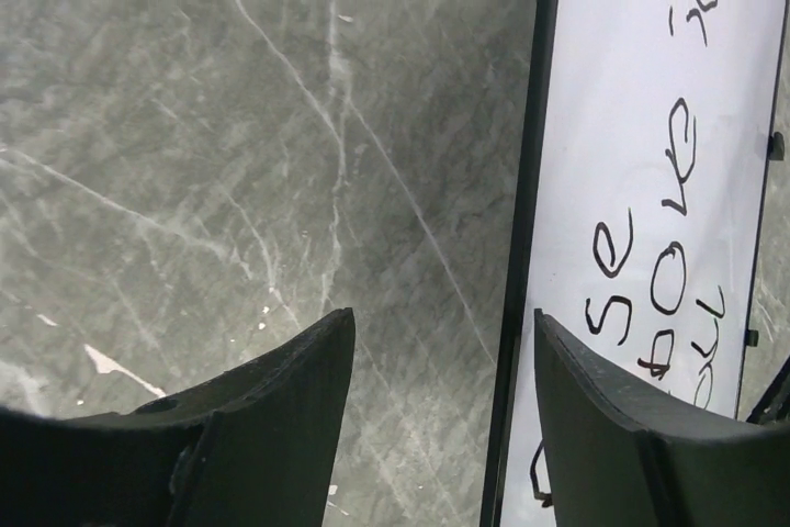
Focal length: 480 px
- my fingertips and the whiteboard at column 657, row 104, less than 0.07 metres apart?
- No
